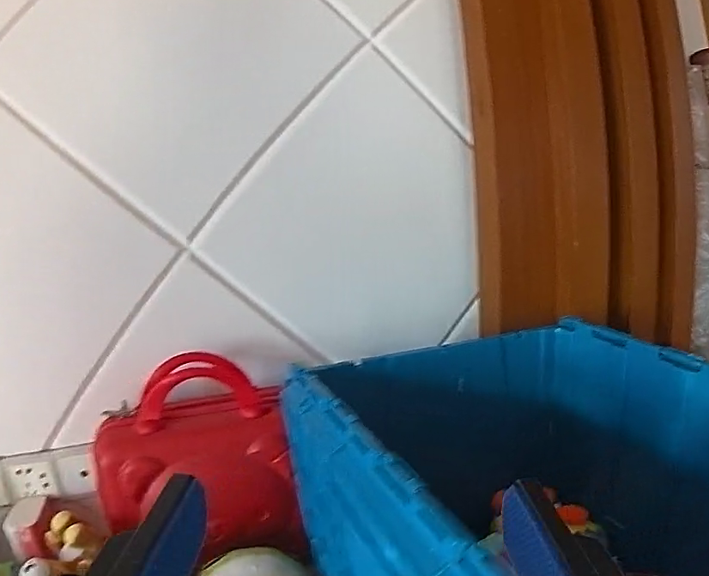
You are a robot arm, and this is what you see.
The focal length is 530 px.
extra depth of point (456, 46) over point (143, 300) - 12.7 centimetres
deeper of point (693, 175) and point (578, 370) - point (693, 175)
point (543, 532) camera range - 8.9 centimetres
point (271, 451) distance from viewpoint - 60.5 centimetres
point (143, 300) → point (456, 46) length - 63.6 centimetres
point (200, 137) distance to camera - 68.9 centimetres
